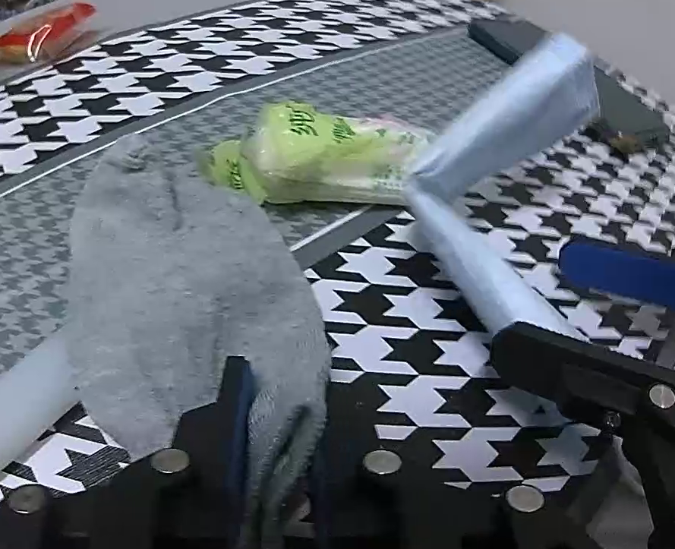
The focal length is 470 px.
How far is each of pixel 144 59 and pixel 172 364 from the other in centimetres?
22.0

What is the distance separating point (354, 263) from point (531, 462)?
89 millimetres

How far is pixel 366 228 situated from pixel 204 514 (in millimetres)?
124

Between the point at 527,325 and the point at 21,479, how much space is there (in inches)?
5.56

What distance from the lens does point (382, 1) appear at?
0.350 metres

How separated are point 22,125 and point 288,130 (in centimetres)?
15.7

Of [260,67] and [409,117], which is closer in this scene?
[409,117]

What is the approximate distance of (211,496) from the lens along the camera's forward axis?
0.234 feet

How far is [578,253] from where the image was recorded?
0.151 metres

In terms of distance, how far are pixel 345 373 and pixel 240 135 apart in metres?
0.122

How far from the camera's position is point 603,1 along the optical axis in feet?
2.530

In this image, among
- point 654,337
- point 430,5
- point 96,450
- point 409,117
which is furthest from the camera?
point 430,5

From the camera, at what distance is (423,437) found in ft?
0.410

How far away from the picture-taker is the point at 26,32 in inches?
9.31

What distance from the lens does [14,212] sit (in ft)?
0.525

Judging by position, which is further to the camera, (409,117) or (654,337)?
(409,117)

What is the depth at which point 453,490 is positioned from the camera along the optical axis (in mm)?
77

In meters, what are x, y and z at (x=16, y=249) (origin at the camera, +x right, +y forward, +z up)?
(-0.122, 0.148, 0.008)

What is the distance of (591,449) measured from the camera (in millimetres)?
125

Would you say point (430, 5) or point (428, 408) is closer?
point (428, 408)

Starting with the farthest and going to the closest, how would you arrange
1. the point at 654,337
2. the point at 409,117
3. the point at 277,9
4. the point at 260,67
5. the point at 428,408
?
the point at 277,9, the point at 260,67, the point at 409,117, the point at 654,337, the point at 428,408

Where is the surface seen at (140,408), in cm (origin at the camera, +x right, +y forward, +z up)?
(-4.9, 10.7, -3.4)

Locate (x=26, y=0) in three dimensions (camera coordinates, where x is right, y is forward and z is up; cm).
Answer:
(-148.3, 161.4, 134.8)
